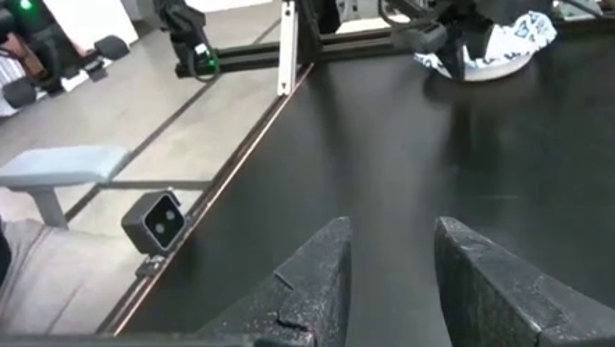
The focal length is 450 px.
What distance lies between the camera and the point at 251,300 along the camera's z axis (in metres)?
0.07

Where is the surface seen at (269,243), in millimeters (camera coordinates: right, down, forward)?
(-33, 63, 418)

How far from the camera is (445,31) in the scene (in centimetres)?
47.0

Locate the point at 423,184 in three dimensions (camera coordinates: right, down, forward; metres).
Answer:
(0.112, 0.011, 0.427)

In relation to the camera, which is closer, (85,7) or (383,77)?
(383,77)

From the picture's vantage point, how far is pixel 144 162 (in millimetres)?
2265

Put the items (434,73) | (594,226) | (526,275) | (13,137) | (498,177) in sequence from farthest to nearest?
(13,137) > (434,73) > (498,177) > (594,226) > (526,275)

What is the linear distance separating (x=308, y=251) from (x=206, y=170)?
1998 mm

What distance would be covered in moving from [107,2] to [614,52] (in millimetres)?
3787

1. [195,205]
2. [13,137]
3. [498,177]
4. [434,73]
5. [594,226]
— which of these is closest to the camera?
[594,226]

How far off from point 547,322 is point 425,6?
45.3cm

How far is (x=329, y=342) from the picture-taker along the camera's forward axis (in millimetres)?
73

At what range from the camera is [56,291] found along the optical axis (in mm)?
679

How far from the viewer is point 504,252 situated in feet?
0.27

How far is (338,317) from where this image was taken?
0.270 ft

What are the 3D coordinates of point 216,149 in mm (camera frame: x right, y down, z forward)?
(-414, -110, 2170)

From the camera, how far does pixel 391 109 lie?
0.56 m

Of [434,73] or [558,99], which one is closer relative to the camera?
[558,99]

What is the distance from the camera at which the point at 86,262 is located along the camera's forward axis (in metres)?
0.70

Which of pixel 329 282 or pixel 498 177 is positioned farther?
pixel 498 177

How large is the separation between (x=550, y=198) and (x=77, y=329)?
2.007 ft

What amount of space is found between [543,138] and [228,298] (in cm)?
33.4

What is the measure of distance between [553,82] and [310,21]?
15.21 inches
